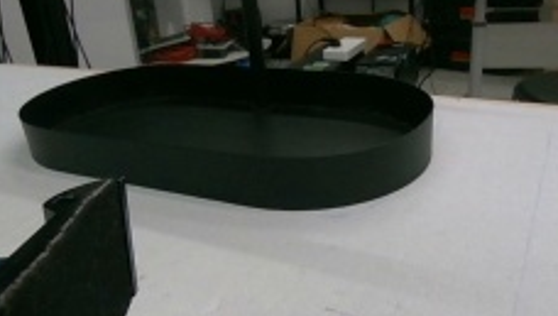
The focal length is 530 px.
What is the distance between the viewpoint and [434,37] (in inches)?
110.31

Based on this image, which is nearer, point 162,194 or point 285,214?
point 285,214

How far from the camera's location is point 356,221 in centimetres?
25.7

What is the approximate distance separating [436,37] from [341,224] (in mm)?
2747

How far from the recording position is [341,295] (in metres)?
0.206

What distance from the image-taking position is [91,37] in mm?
1859

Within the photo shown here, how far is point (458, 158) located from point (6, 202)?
0.875 feet

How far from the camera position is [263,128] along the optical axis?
39.1 cm

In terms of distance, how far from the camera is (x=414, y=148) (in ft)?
0.920

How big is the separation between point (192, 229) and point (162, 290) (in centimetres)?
4.9

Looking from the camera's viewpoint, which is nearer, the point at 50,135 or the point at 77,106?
the point at 50,135

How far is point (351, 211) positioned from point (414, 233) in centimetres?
3.7

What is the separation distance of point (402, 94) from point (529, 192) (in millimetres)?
119

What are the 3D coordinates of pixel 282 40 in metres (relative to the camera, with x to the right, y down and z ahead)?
(0.025, -0.619, 2.857)

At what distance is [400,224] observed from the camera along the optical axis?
0.251 m

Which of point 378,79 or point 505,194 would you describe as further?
point 378,79

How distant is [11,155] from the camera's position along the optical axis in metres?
0.381

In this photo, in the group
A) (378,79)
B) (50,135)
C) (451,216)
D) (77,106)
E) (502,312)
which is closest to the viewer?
(502,312)

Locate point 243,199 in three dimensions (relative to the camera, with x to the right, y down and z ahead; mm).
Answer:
(-18, 22, 281)

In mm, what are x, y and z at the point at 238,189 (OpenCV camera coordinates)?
(-21, 17, 280)

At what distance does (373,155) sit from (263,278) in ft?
0.279

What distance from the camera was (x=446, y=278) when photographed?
8.24 inches

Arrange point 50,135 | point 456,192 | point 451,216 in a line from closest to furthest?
point 451,216 → point 456,192 → point 50,135
